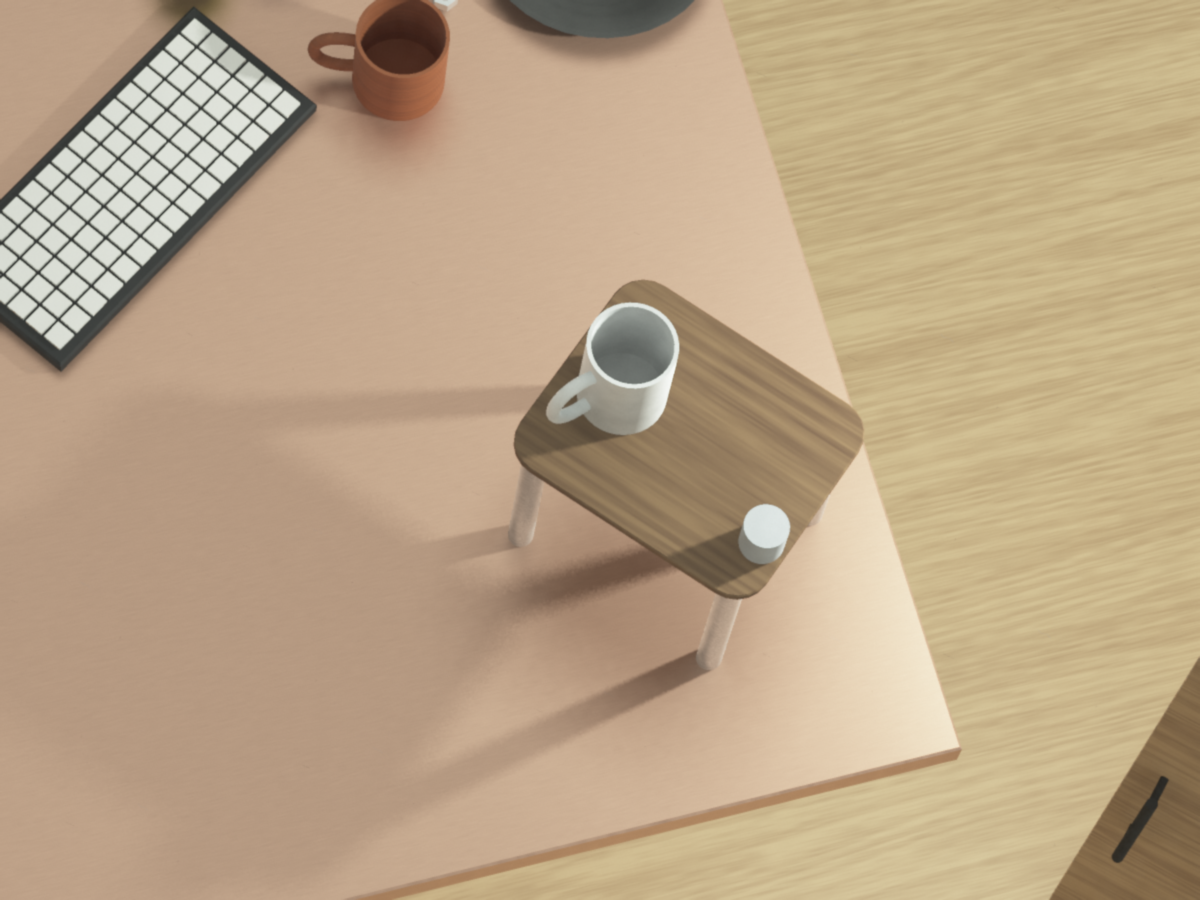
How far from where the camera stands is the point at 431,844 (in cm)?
355.4

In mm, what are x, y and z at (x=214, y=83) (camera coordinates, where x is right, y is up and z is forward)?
(-305, 290, 3750)

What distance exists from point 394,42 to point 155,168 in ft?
0.735

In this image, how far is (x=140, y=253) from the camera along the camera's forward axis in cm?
369.1

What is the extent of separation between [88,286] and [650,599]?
1.641 feet

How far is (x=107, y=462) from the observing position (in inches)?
143.45

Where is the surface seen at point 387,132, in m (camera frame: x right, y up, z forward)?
(-0.169, 0.252, 3.766)

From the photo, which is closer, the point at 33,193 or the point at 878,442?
the point at 33,193

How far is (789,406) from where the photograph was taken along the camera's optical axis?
3506 millimetres

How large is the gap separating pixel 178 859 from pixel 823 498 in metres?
0.551

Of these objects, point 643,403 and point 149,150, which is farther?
point 149,150

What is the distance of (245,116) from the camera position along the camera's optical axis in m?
3.745

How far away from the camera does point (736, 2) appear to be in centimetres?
484.7

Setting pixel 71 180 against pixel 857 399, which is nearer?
pixel 71 180

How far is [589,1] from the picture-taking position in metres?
3.818

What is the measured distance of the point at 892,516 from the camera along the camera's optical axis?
465.4 centimetres

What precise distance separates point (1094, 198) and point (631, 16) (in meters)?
1.105
